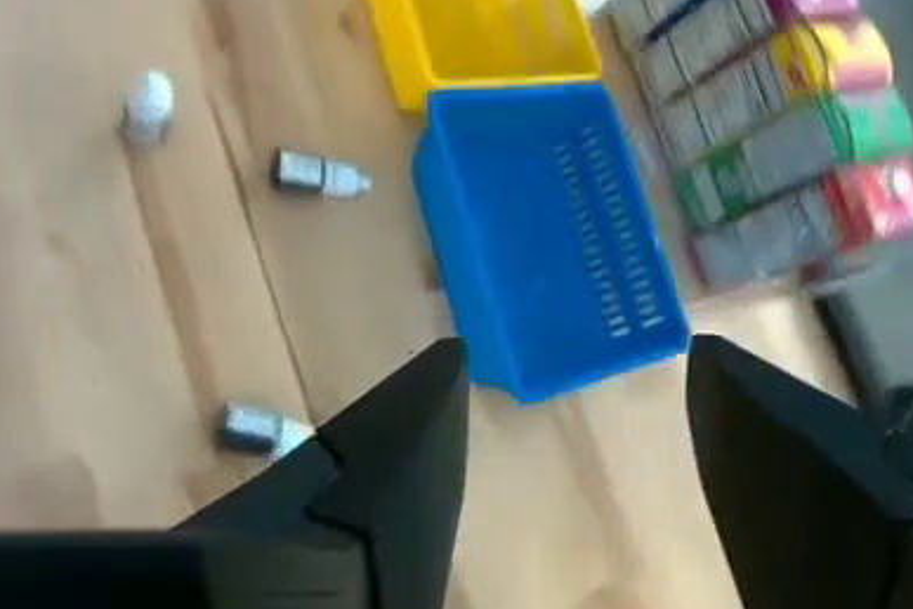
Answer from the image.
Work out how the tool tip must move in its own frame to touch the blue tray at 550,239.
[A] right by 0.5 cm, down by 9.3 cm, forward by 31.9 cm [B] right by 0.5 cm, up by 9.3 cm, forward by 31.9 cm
[A] right by 0.5 cm, down by 9.3 cm, forward by 31.9 cm
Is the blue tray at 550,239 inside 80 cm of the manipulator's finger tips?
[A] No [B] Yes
[B] Yes
